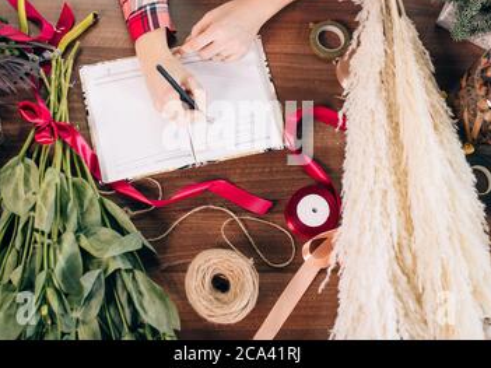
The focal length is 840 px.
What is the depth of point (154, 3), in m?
1.27
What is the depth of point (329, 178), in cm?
127.4
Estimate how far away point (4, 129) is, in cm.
125.5
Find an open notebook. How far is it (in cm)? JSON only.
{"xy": [172, 142], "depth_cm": 125.8}
